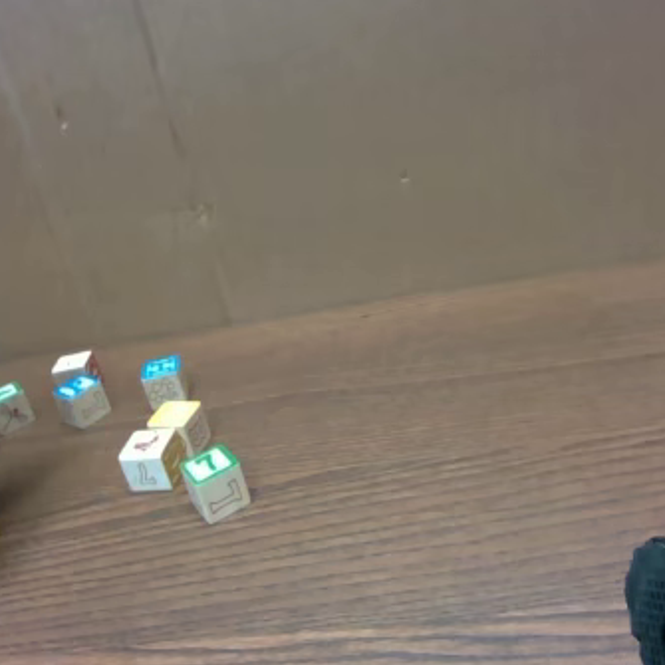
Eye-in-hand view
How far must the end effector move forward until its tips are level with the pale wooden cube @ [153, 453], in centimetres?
About 27.3 centimetres along the axis.

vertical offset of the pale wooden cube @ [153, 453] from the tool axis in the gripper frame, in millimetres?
The gripper should go 172 millimetres down.

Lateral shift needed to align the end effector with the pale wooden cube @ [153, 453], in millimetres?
110 millimetres to the left or so.

